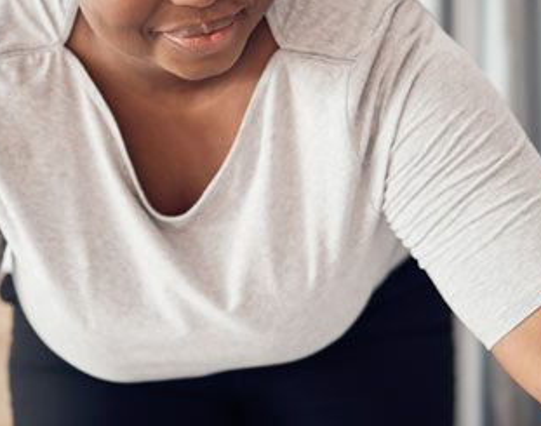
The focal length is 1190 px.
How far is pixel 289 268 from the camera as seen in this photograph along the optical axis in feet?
3.51

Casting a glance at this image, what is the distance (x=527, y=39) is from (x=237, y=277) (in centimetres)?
195

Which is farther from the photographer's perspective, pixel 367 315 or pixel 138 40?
pixel 367 315

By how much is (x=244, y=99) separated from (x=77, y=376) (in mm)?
343

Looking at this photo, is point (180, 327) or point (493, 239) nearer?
point (493, 239)

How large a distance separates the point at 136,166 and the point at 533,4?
6.48 ft

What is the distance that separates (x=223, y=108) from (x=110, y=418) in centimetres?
34

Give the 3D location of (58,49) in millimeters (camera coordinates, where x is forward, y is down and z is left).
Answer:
(1058, -145, 189)

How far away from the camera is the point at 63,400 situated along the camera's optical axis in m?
1.20

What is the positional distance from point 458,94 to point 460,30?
74.7 inches

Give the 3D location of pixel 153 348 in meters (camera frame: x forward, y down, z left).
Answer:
(1.11, 0.13, 0.11)

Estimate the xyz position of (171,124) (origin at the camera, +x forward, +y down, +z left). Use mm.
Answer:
(1092, -81, 91)

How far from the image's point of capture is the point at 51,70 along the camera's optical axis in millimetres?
1054

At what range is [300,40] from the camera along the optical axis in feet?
3.37

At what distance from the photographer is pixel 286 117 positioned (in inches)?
41.1

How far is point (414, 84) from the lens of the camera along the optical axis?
0.98 m

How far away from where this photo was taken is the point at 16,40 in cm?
106

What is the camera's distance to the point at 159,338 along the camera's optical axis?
110 cm

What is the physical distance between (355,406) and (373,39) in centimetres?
40

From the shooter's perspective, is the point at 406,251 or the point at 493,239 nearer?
the point at 493,239

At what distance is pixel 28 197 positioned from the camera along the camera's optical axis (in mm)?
1045
